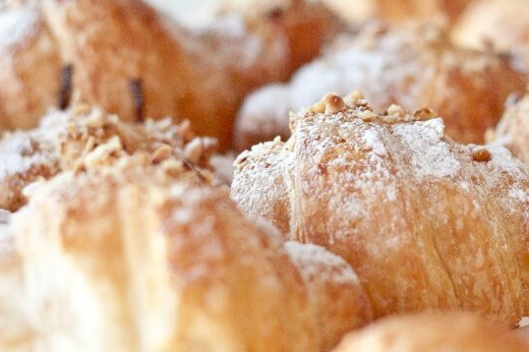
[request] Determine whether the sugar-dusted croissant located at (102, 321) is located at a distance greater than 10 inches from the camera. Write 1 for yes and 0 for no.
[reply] 1
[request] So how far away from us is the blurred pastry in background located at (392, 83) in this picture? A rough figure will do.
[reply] around 67 centimeters
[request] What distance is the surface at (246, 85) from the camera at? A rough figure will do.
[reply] around 71 centimeters
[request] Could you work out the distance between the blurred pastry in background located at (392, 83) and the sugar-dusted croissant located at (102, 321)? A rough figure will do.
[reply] around 24 centimeters
